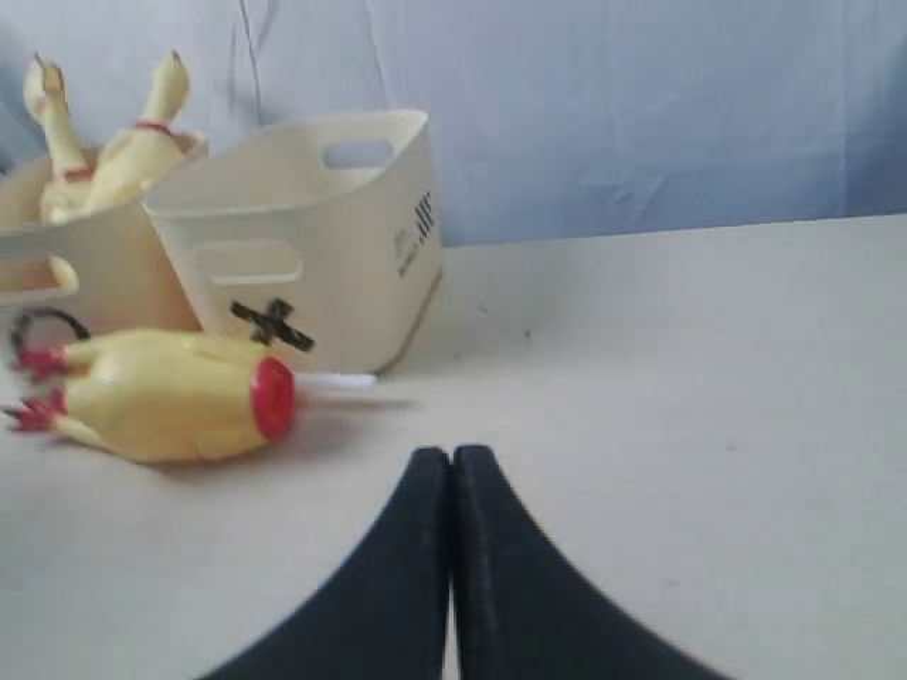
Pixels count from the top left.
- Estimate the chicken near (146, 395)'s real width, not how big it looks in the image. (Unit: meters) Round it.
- 0.09 meters
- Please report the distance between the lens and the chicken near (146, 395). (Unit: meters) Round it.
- 0.43 meters
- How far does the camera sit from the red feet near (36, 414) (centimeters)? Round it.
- 52 centimeters
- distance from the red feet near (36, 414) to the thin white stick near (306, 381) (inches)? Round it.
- 8 inches
